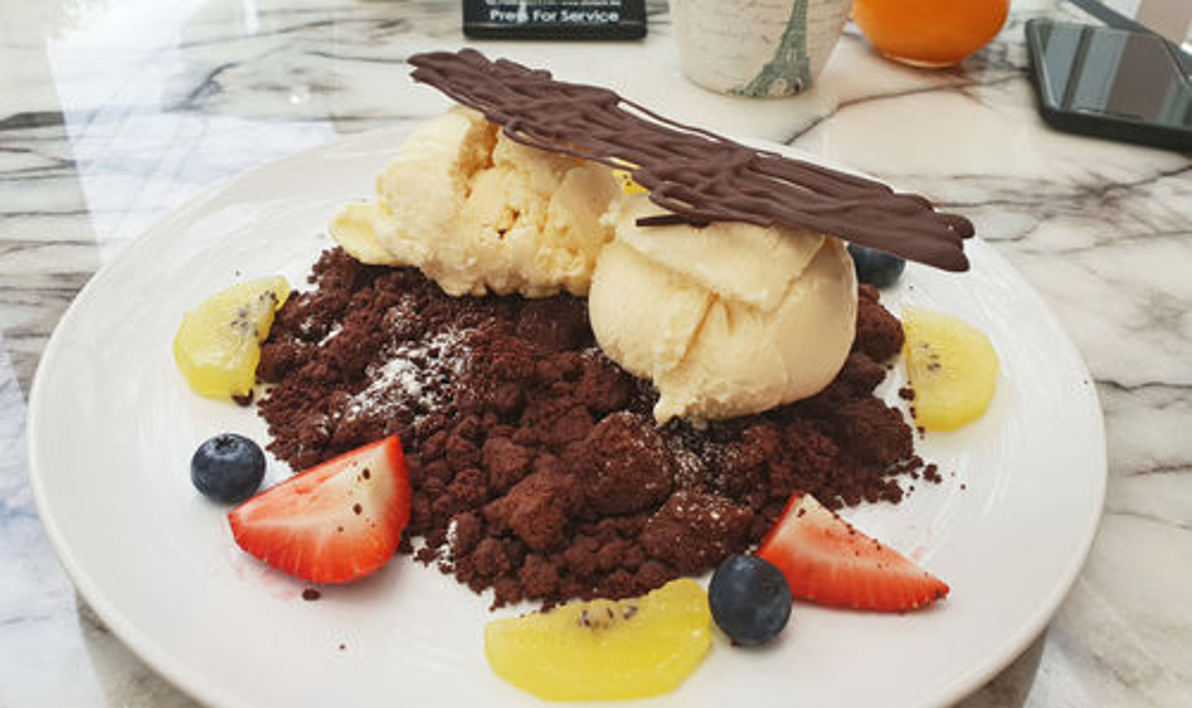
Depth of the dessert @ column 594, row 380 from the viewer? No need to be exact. 34 centimeters from the camera.
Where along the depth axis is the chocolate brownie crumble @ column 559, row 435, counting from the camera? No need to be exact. Close to 33 centimeters.
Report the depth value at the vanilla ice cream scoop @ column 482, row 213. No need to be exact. I'd estimate 36 centimeters.
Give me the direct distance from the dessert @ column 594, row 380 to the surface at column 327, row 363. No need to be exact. 7 centimeters or so.
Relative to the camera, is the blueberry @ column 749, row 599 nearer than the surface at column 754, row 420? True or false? true
